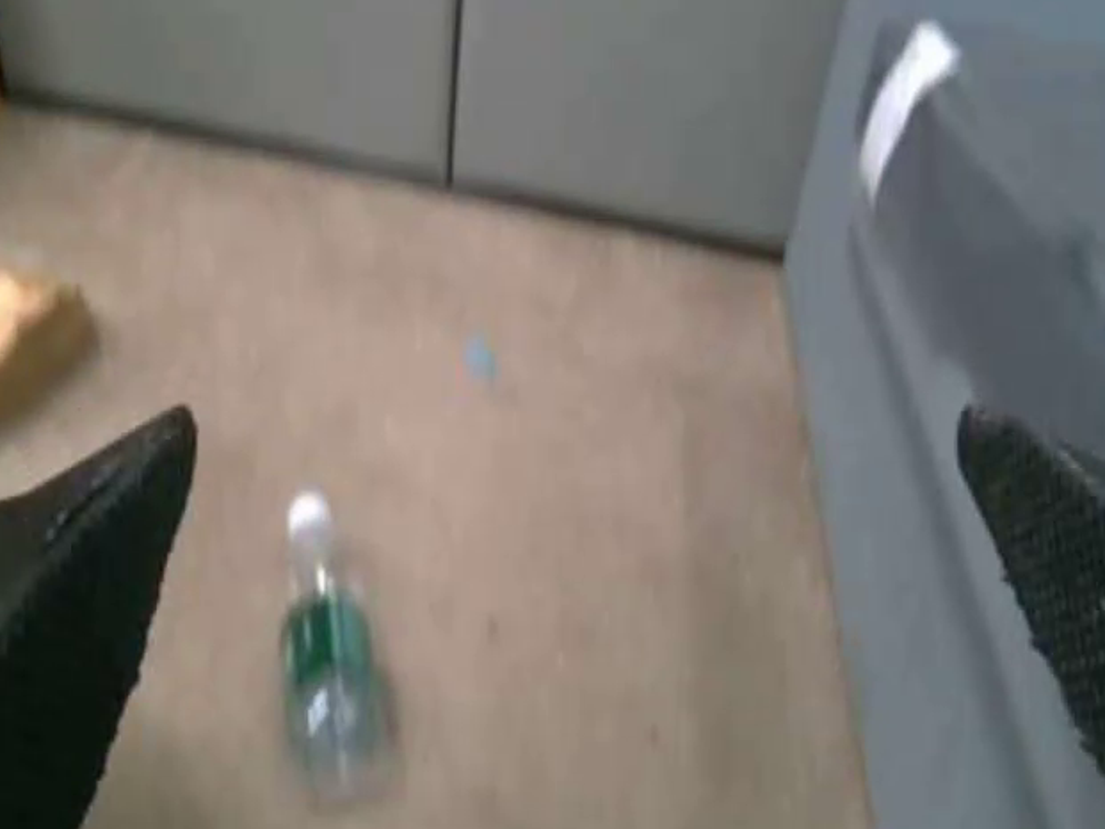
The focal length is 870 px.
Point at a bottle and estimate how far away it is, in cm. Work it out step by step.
Pixel: (335, 689)
Opposite edges: (281, 651), (373, 642)
Apparent span = √((373 - 281)² + (651 - 642)²) = 92 px
Actual span ≈ 5.7 cm
Depth = focal length × actual span / apparent span = 870 × 5.7 / 92 = 53.9 cm
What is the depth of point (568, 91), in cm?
98.0
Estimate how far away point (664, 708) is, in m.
0.596
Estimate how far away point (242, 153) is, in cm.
104.2
